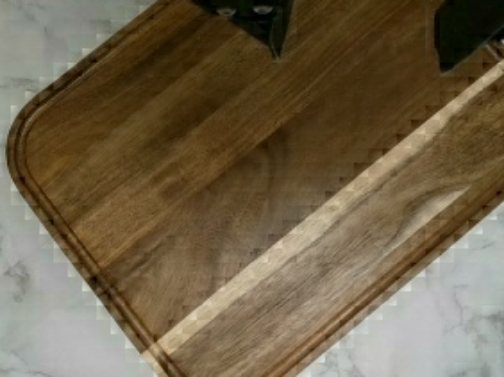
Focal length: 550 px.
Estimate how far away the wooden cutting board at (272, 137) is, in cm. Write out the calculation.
Real size ≈ 32.1 cm
Edges: (160, 0), (396, 289)
Size in the image = √((396 - 160)² + (289 - 0)²) = 373 px
Depth = focal length · real size / size in the image = 550 · 32.1 / 373 = 47.3 cm
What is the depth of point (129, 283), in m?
0.45
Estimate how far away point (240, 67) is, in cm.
47.6
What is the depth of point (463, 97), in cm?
47.3
